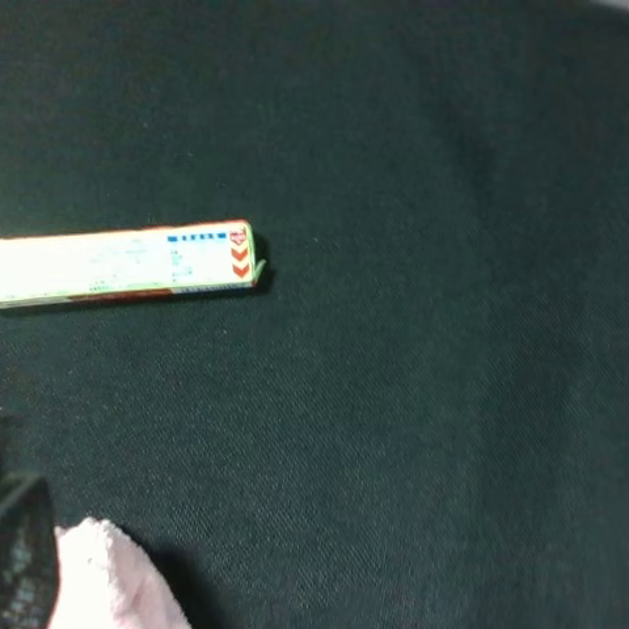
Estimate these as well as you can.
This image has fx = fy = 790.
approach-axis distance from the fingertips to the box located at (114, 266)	25 centimeters
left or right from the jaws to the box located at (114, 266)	left
